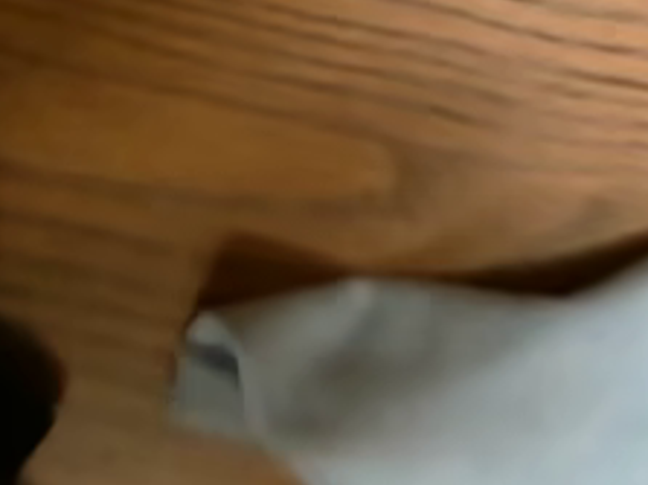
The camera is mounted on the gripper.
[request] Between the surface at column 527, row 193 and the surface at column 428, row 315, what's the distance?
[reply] about 29 millimeters
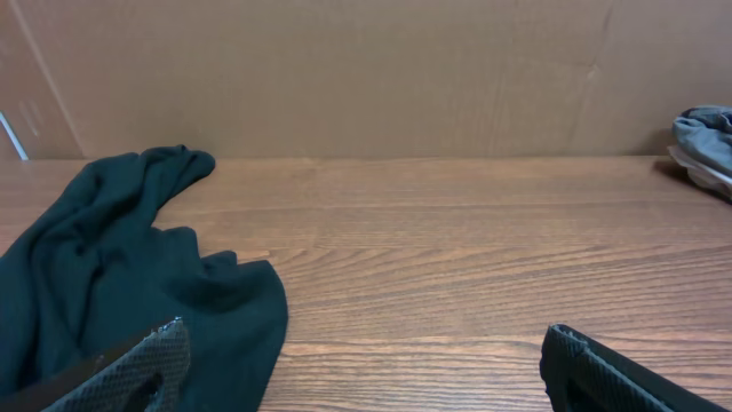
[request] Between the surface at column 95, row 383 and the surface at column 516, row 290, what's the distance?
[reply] about 341 millimeters
